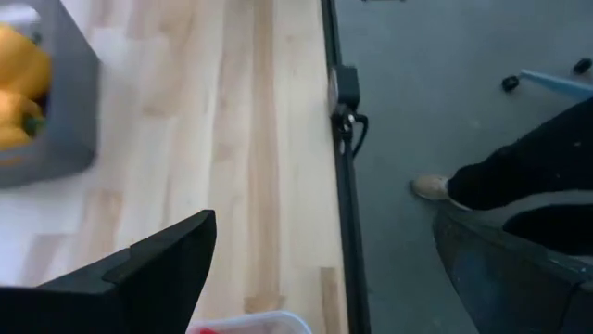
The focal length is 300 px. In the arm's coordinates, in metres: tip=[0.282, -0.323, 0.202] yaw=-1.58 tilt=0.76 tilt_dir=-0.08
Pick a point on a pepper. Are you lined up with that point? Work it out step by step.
Pepper: pixel (21, 116)
Spot straight below the gripper: (296, 271)
Gap right in the image: about -0.278 m
Gap up in the image: about 0.140 m
Image right, in the arm's axes = (cos(yaw), sin(yaw)) = (cos(-1.58), sin(-1.58)) = (-0.009, -1.000)
Image up, in the arm's axes = (-sin(yaw), cos(yaw)) = (1.000, -0.009)
Move = gap right * image right + gap up * image up = -0.278 * (-0.009, -1.000) + 0.140 * (1.000, -0.009) = (0.143, 0.277) m
New position = tip + move = (0.282, -0.323) + (0.143, 0.277) = (0.425, -0.046) m
Distance to move = sqrt(0.143^2 + 0.277^2) = 0.312 m
Lined up (within 0.02 m)? 0.312 >= 0.02, so no
